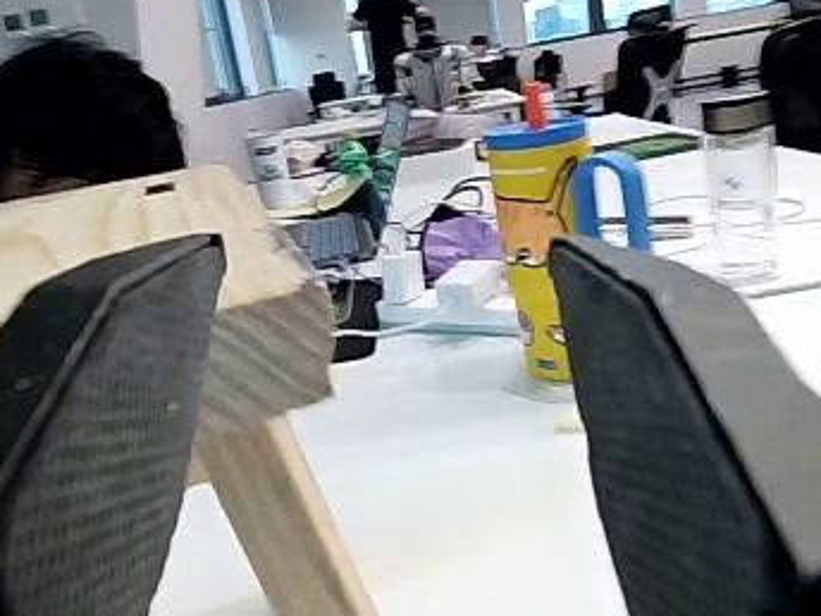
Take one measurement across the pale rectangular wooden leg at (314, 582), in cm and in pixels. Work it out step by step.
Actual size ≈ 1.9 cm
Endpoints: (270, 603), (352, 565)
Size in the image = √((352 - 270)² + (603 - 565)²) = 90 px
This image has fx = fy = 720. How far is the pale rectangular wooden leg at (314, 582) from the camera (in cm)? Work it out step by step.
Depth = focal length · actual size / size in the image = 720 · 1.9 / 90 = 15.2 cm
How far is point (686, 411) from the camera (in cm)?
6.1
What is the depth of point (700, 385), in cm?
6.0
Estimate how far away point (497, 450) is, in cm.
50.1
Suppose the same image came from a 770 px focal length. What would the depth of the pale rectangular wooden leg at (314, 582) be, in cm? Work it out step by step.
Depth = focal length · actual size / size in the image = 770 · 1.9 / 90 = 16.3 cm
